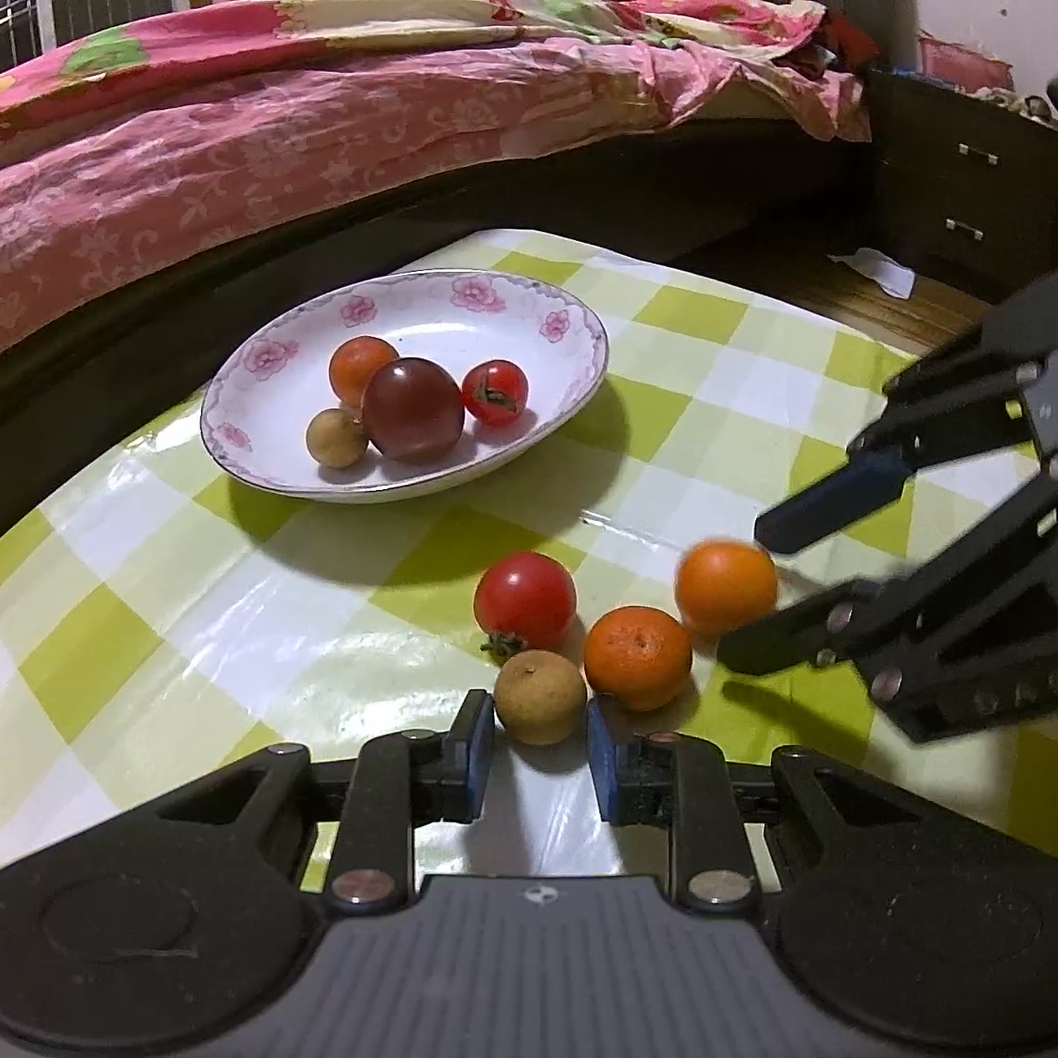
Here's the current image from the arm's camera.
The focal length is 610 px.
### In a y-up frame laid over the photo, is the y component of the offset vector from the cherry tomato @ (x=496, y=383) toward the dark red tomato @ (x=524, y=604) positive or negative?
Negative.

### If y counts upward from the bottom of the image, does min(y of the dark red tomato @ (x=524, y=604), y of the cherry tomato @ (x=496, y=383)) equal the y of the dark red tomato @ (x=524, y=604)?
Yes.

